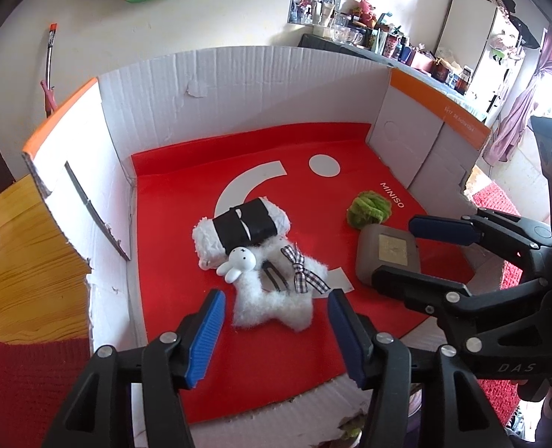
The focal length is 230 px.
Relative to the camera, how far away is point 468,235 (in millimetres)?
122

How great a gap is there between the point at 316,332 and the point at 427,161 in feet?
0.63

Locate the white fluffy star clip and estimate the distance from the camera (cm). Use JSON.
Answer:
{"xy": [276, 294], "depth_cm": 12.3}

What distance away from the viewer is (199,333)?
7.8 cm

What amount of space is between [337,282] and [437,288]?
0.229 ft

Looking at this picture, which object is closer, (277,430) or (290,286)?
(277,430)

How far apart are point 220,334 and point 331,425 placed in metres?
0.08

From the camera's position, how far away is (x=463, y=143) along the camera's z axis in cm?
14.2

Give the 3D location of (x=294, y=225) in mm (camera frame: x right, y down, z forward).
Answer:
(14, 1, 174)

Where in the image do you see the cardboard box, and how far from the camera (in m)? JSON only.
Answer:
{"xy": [238, 88], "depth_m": 0.168}

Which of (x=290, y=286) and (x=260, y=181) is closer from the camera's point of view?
(x=290, y=286)

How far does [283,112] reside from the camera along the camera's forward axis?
20.1 cm

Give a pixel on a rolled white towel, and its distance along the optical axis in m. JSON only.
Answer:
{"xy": [244, 228], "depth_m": 0.140}

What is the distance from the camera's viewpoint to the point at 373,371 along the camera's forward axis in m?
0.06

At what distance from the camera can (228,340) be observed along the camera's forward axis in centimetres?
11.5

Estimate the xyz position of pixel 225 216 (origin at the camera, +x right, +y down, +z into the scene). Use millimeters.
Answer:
(-33, -5, 147)

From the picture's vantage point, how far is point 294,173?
213mm

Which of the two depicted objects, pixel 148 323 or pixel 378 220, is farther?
pixel 378 220

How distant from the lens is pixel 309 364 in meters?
0.11

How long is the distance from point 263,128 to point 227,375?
20.0 cm
